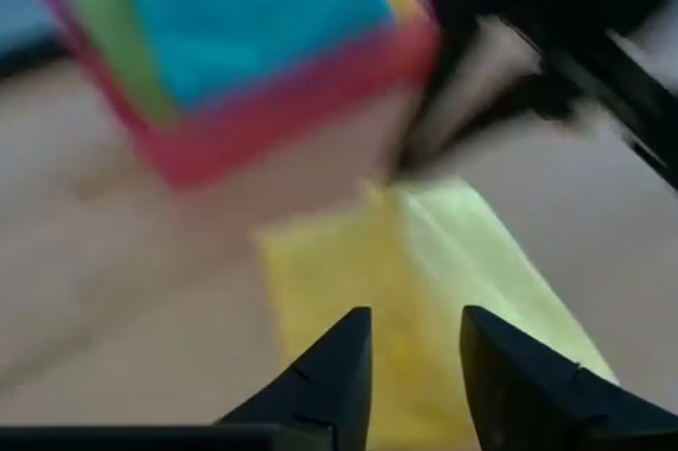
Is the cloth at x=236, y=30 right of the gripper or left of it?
Left

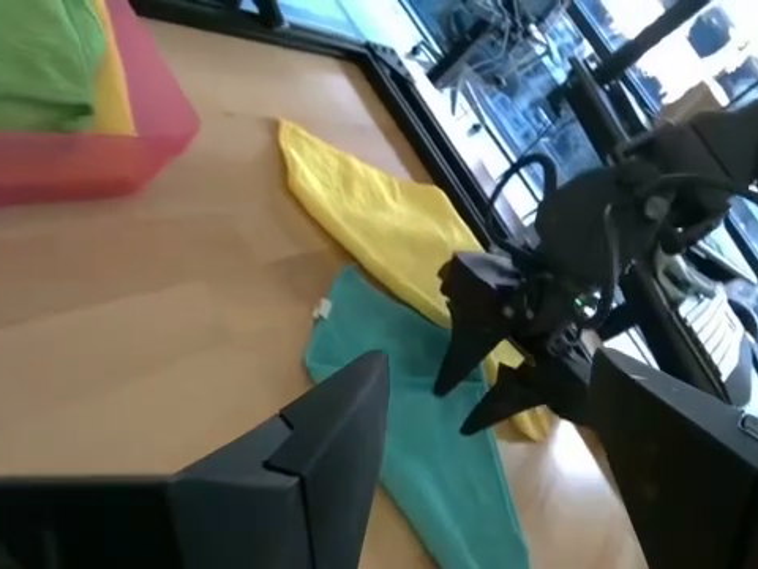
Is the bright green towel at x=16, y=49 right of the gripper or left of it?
Left

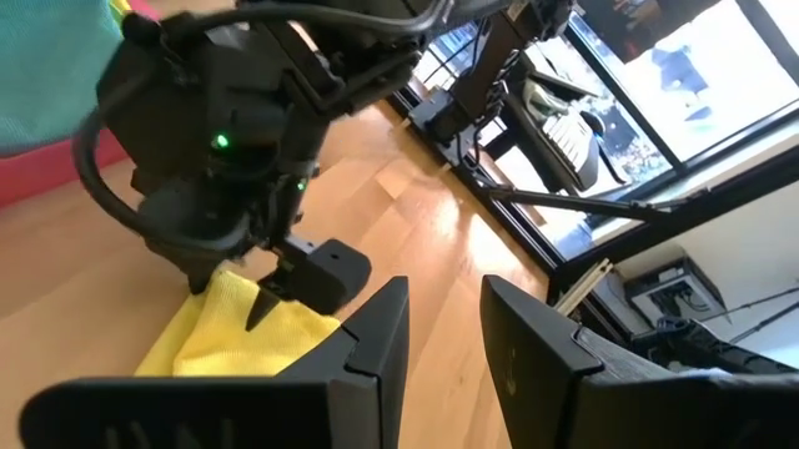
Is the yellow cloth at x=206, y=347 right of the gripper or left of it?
Left

